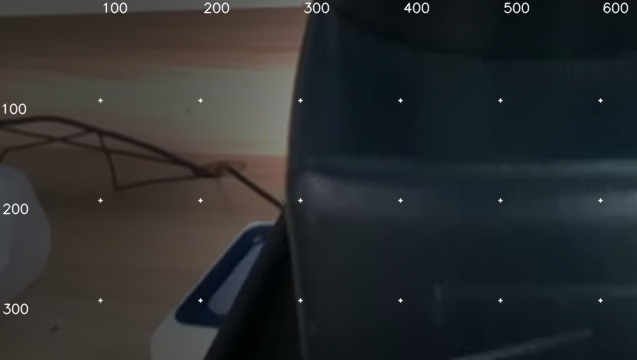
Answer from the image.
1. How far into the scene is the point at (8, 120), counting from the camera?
786 millimeters
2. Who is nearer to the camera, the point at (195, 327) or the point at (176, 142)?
the point at (195, 327)
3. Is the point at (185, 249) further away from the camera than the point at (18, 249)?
yes
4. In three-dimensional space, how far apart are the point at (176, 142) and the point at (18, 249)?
284 millimeters
